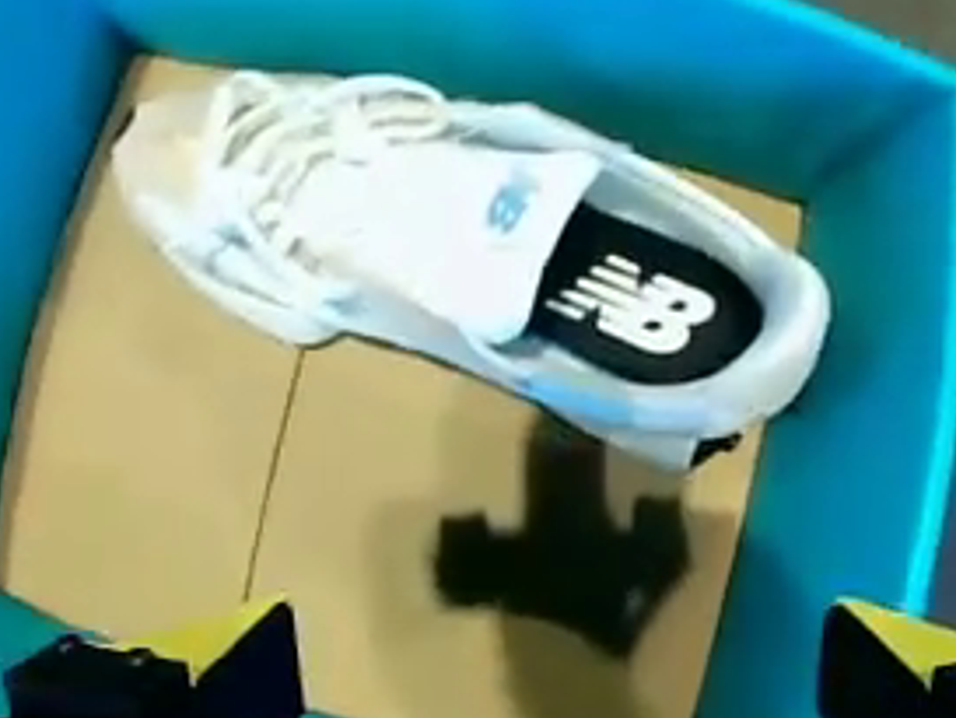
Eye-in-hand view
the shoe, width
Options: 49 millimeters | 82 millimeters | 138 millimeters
82 millimeters
